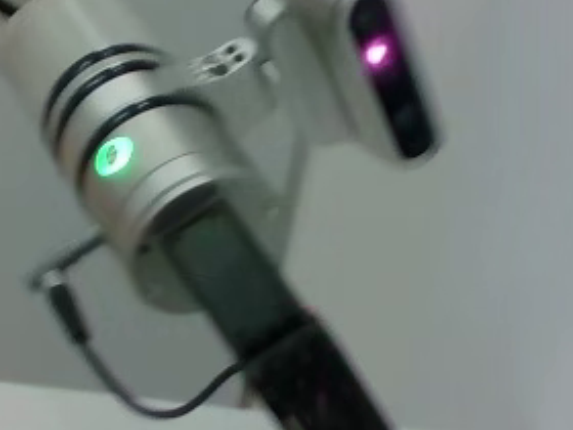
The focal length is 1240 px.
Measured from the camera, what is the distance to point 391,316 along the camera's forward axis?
1.12 m

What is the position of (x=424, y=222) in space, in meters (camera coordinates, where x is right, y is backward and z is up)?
(0.119, -1.075, -0.006)

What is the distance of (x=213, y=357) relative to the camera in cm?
150.7

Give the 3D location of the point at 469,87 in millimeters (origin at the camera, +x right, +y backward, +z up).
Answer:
(149, -1020, 104)

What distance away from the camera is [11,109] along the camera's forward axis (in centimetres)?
139.7

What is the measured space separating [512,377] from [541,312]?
0.202ft

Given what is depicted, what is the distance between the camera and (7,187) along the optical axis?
142.5 cm

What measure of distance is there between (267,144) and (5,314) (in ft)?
1.24

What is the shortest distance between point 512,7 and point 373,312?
32.7 centimetres

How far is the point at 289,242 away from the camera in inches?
54.84

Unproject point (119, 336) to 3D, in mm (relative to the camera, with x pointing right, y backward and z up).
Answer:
(-201, -1484, -147)

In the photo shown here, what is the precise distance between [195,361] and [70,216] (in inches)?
9.26

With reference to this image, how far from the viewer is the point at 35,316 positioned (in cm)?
147.7

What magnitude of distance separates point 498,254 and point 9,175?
0.68m

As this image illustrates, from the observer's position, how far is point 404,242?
1107mm

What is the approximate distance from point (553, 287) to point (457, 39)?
0.879 feet

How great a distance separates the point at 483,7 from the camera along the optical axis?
100.9cm

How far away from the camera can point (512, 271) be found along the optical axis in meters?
0.93
